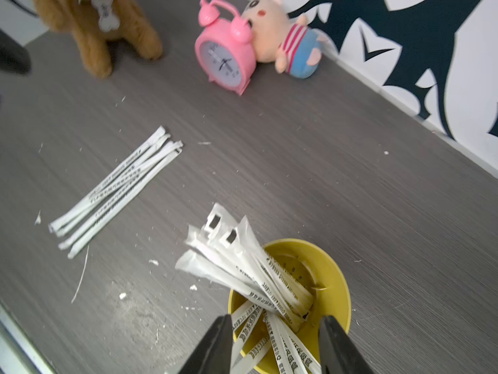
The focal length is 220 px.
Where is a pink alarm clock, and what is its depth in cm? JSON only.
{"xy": [224, 48], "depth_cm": 37.6}
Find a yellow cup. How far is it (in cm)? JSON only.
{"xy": [334, 297], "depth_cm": 23.9}
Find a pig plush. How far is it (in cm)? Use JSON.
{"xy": [285, 43], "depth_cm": 40.8}
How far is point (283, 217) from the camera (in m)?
0.388
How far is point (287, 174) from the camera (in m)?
0.411
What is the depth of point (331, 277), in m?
0.240
